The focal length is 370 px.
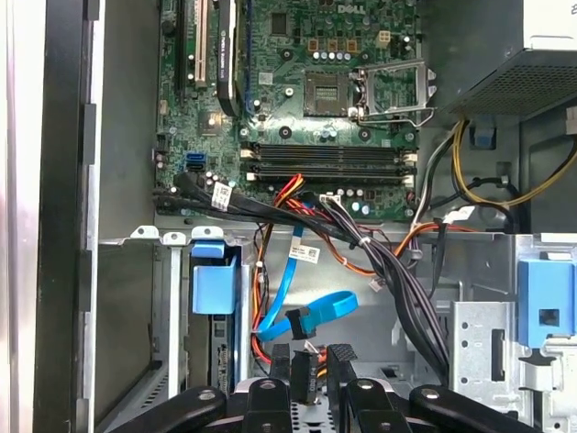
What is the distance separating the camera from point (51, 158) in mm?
180

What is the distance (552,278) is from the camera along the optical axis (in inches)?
7.43

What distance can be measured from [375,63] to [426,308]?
23.0 centimetres

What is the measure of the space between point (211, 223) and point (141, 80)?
0.136 m

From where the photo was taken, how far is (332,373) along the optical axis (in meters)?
0.139

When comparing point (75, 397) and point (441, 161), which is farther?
point (441, 161)

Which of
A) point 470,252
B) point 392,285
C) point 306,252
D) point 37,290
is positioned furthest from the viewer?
point 306,252

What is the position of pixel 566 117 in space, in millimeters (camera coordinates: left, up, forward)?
(-227, 81, 296)

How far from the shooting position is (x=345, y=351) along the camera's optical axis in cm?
14.9

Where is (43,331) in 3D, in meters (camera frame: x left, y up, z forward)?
(0.122, -0.057, 0.178)

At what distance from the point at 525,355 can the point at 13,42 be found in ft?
1.624

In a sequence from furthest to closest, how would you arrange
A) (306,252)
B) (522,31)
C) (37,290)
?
1. (306,252)
2. (522,31)
3. (37,290)

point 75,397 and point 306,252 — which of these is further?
point 306,252

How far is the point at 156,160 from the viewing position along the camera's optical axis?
0.333 metres

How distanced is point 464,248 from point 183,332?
7.54 inches

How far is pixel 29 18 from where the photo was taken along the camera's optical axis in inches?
13.99

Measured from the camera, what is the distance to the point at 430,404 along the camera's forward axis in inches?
4.08

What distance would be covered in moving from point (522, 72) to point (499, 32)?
3.0cm

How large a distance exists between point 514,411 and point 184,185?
0.258m

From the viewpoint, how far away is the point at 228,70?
0.896 ft

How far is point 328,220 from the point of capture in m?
0.289

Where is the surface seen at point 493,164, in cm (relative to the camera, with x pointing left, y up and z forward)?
(-20.2, 5.1, 35.6)

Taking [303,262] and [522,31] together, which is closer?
[522,31]
